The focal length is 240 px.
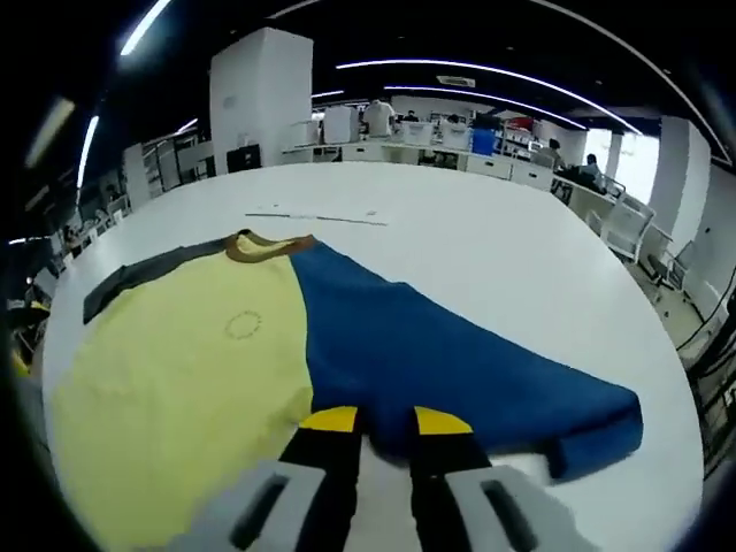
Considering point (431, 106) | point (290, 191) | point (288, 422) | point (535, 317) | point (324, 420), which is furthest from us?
point (431, 106)

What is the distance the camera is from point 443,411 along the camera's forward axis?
11.8 cm

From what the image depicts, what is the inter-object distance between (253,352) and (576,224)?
624 mm

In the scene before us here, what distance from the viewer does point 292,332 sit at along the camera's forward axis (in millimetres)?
164

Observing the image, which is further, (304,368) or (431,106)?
(431,106)

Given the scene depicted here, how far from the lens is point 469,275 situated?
234 mm

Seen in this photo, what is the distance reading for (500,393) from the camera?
123mm

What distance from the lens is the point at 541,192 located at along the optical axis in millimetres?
600

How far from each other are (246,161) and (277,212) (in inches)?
98.42

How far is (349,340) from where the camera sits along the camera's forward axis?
16.1cm

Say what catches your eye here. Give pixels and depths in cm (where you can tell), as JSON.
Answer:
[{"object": "blue sleeve", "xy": [460, 355], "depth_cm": 14.9}, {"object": "white pillar", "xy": [260, 99]}]

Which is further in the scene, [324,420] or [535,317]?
[535,317]

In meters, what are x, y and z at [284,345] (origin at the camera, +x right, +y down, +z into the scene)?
(-0.065, 0.035, 0.155)

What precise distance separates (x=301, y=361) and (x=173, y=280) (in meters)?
0.237

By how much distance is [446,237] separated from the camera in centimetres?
29.8

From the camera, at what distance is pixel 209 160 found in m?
2.386

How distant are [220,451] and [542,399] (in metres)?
0.193

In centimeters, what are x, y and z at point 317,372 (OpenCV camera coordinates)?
(-3.7, 4.7, 13.9)
